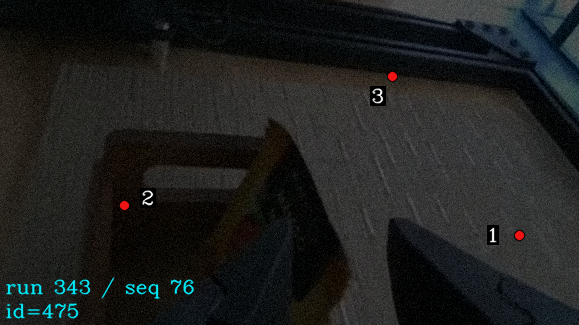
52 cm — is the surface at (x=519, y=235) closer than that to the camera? Yes.
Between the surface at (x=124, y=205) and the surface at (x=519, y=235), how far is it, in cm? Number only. 23.2
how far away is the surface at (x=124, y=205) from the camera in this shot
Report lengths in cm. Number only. 18.7
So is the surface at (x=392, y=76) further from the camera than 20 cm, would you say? Yes.
